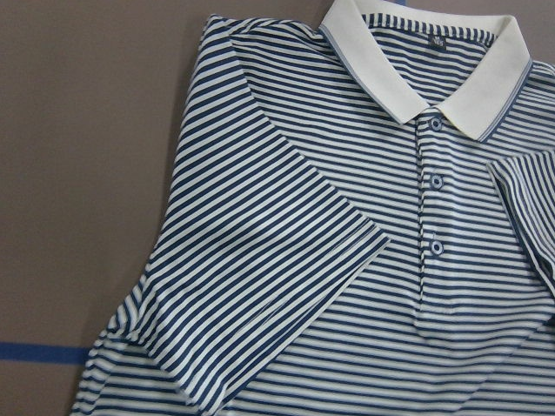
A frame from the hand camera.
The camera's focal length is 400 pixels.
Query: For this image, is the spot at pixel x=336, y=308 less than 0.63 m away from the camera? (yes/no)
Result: yes
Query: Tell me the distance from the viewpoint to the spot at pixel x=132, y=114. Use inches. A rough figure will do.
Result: 11 in
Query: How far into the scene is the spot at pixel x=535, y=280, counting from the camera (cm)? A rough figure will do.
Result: 30 cm
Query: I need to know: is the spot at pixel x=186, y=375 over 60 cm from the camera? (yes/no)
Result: no
